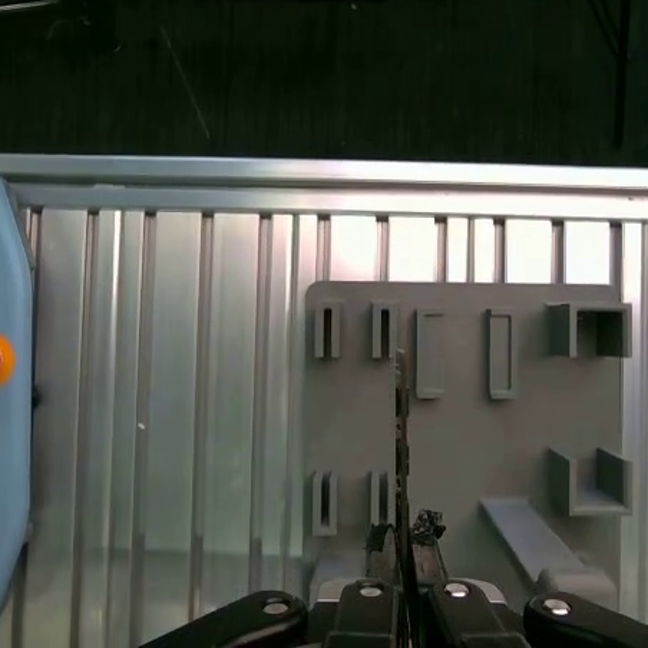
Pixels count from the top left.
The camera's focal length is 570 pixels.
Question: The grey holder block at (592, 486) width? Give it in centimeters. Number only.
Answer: 5.0

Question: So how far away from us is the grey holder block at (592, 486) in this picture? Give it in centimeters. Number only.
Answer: 36.6

